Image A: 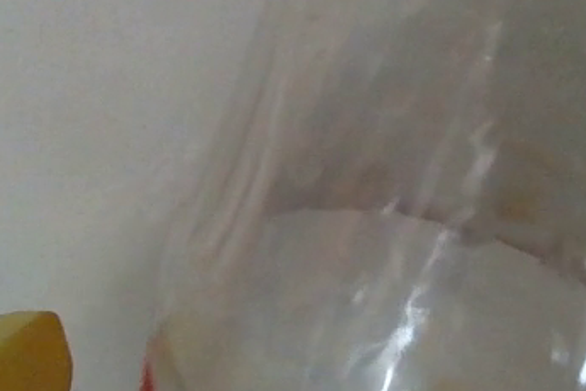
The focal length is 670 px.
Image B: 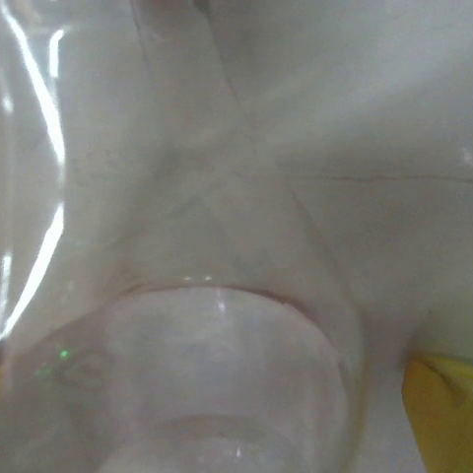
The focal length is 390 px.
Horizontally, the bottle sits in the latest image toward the left.
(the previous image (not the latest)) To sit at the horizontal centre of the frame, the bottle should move left.
